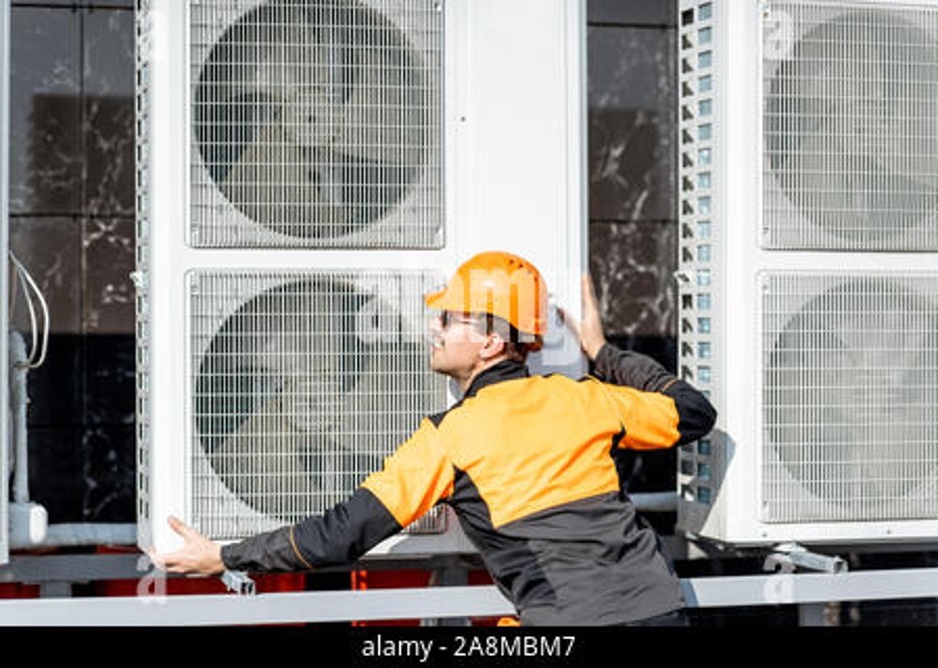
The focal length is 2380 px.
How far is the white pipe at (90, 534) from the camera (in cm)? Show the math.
Edges: (46, 535), (137, 533)
True size ≈ 21.1 cm
Size in pixels = √((137 - 46)² + (535 - 533)²) = 91 px
Depth = focal length × true size / size in pixels = 2380 × 21.1 / 91 = 551.8 cm
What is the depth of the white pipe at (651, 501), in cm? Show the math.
Edges: (631, 500), (678, 499)
True size ≈ 12.2 cm
Size in pixels = √((678 - 631)² + (500 - 499)²) = 47 px
Depth = focal length × true size / size in pixels = 2380 × 12.2 / 47 = 617.8 cm
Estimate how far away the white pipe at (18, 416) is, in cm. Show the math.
Edges: (17, 331), (19, 502)
True size ≈ 35.9 cm
Size in pixels = √((19 - 17)² + (502 - 331)²) = 171 px
Depth = focal length × true size / size in pixels = 2380 × 35.9 / 171 = 499.7 cm
